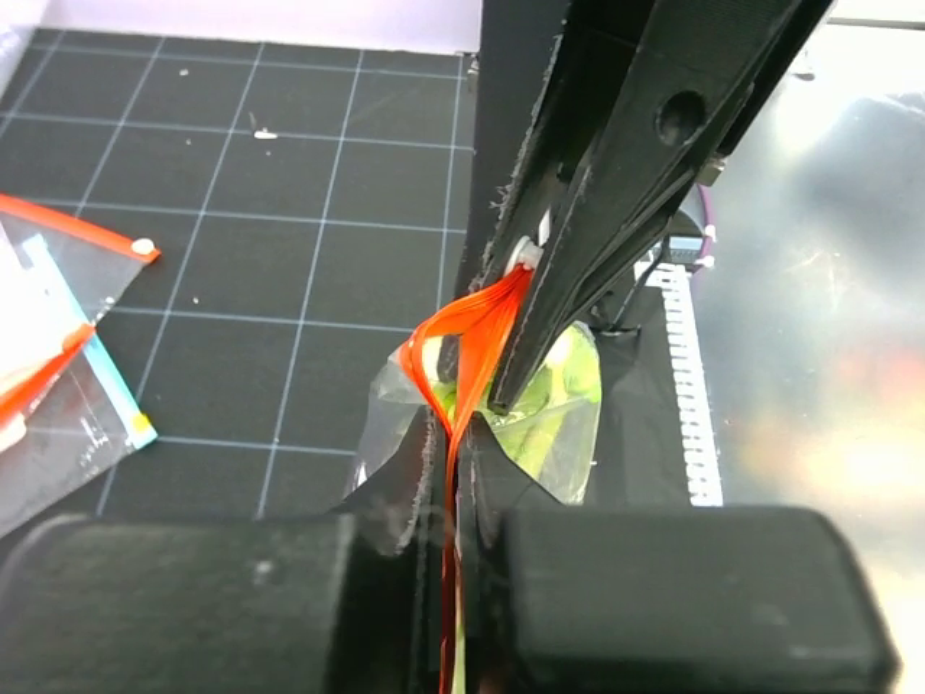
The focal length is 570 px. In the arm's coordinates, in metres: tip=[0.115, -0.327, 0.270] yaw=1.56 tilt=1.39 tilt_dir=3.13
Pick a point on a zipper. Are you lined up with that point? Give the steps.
Zipper: at (466, 331)
Spot straight below the gripper: (451, 419)
Error right in the image ≈ 0.004 m
Error up in the image ≈ 0.013 m
Image right, in the arm's axes = (cos(yaw), sin(yaw)) = (cos(1.56), sin(1.56)) = (0.011, 1.000)
Image up, in the arm's axes = (-sin(yaw), cos(yaw)) = (-1.000, 0.011)
Move = error right × image right + error up × image up = 0.004 × (0.011, 1.000) + 0.013 × (-1.000, 0.011) = (-0.013, 0.004) m
Target = tip + move = (0.115, -0.327) + (-0.013, 0.004) = (0.102, -0.323) m
Distance to move = √((-0.013)² + 0.004²) = 0.014 m
Lined up (within 0.02 m)? 0.014 < 0.02, so yes
